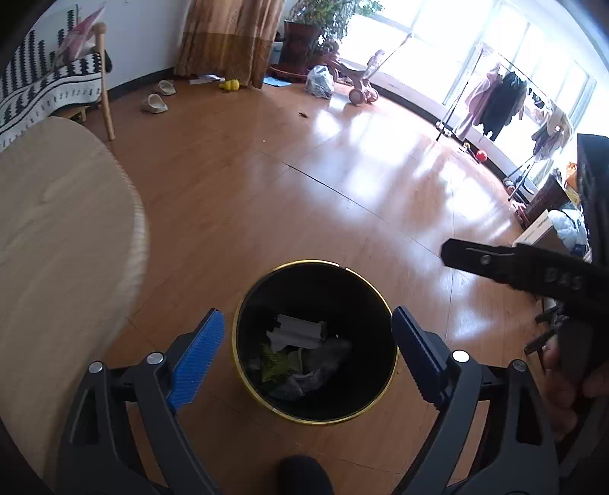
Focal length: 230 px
- Okay, the spot at pixel <326, 55> versus the spot at pixel <259, 225>: which one's closer to the camera? Answer in JSON.
- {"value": "spot at pixel <259, 225>"}
- From this vantage point, how far off is the spot at pixel <222, 419> in m? Answer in JSON.
- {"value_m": 0.38}
- The spot at pixel <231, 85> is how far from the camera in m? Answer in JSON.
- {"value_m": 1.29}
- Please report the distance between the lens and the spot at pixel <247, 170>. I need it in m. Answer in JSON.
- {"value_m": 0.84}
- I'm trying to figure out how much farther back the spot at pixel <344, 63> is than the spot at pixel <453, 366>. Any idea in m? Answer in JSON.
- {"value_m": 1.60}
- How far is the spot at pixel <344, 63> from the spot at pixel <259, 225> in m? Answer in JSON.
- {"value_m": 1.98}
- what's the real distance the spot at pixel <453, 366> to the spot at pixel <247, 170>
I need it in m. Answer in JSON.
- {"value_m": 0.89}
